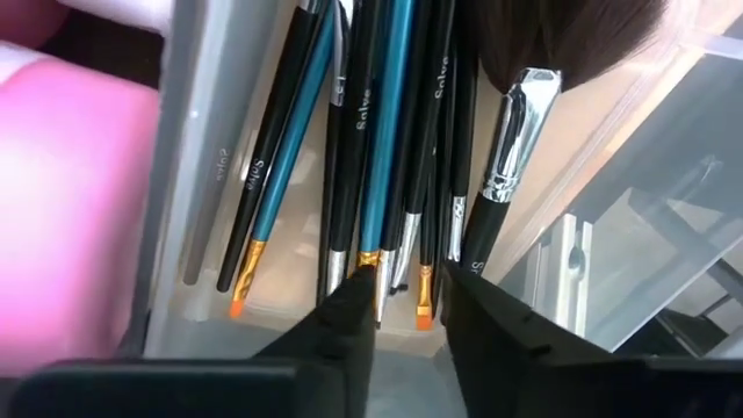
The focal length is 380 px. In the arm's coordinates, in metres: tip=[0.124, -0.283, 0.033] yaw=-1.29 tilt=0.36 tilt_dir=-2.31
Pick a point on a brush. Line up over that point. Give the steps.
Brush: at (550, 42)
Where the gripper would land: (387, 217)
Offset right in the picture ≈ 0.044 m
Offset up in the picture ≈ 0.057 m
Picture right, in the arm's axes = (cos(yaw), sin(yaw)) = (cos(-1.29), sin(-1.29)) = (0.277, -0.961)
Picture up, in the arm's axes = (-sin(yaw), cos(yaw)) = (0.961, 0.277)
Move = offset right · picture right + offset up · picture up = 0.044 · (0.277, -0.961) + 0.057 · (0.961, 0.277) = (0.067, -0.026) m
Goal = tip + move = (0.124, -0.283) + (0.067, -0.026) = (0.191, -0.309) m
Length of the move = √(0.067² + (-0.026)²) = 0.072 m
Lined up already (within 0.02 m)? 0.072 ≥ 0.02, so no
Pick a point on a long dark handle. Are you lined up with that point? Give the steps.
Long dark handle: at (489, 214)
Where the gripper would land: (387, 217)
Offset right in the picture ≈ 0.035 m
Offset up in the picture ≈ 0.000 m
Picture right, in the arm's axes = (cos(yaw), sin(yaw)) = (cos(-1.29), sin(-1.29)) = (0.277, -0.961)
Picture up, in the arm's axes = (-sin(yaw), cos(yaw)) = (0.961, 0.277)
Move = offset right · picture right + offset up · picture up = 0.035 · (0.277, -0.961) + 0.000 · (0.961, 0.277) = (0.010, -0.034) m
Goal = tip + move = (0.124, -0.283) + (0.010, -0.034) = (0.134, -0.317) m
Length of the move = √(0.010² + (-0.034)²) = 0.035 m
Lined up (within 0.02 m)? 0.035 ≥ 0.02, so no
